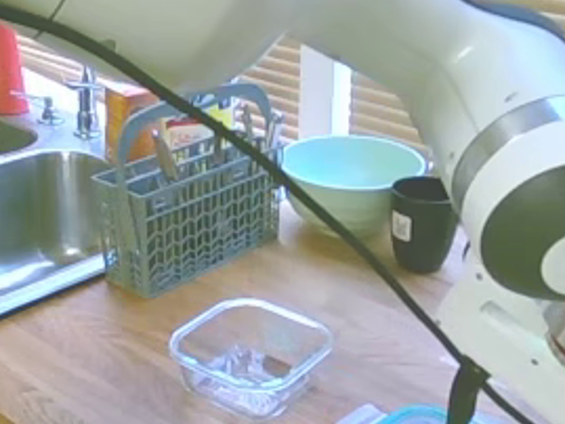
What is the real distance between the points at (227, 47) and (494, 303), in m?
0.319
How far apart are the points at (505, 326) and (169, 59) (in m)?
0.337
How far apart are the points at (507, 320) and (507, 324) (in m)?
0.003
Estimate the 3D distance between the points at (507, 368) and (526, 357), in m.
0.018
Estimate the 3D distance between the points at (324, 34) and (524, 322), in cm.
23.5
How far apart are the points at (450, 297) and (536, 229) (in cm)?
19.6
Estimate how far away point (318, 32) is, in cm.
40.5
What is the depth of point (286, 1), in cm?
28.8
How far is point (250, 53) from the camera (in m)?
0.298
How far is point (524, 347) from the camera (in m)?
0.532
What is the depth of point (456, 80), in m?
0.430
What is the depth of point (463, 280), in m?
0.548
